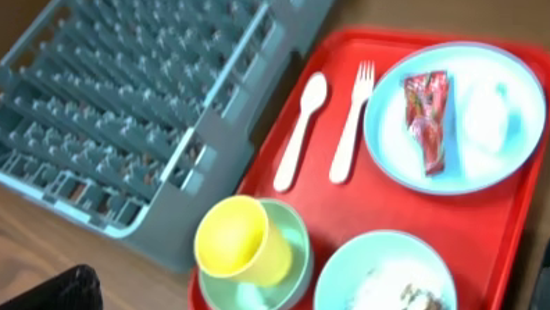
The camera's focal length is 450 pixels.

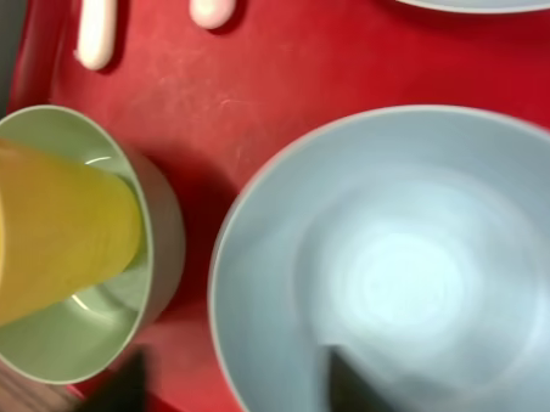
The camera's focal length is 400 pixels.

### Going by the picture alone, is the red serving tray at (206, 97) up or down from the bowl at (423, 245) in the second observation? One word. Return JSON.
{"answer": "up"}

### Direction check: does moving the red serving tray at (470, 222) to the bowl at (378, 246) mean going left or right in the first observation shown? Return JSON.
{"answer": "left"}

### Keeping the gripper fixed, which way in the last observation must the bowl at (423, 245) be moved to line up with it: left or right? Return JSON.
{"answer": "left"}

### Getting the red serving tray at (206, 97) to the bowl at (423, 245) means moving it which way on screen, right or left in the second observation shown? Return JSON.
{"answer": "right"}

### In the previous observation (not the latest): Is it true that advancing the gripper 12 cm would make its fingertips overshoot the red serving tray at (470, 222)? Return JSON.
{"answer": false}

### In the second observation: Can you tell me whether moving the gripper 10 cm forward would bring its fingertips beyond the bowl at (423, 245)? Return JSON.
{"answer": true}

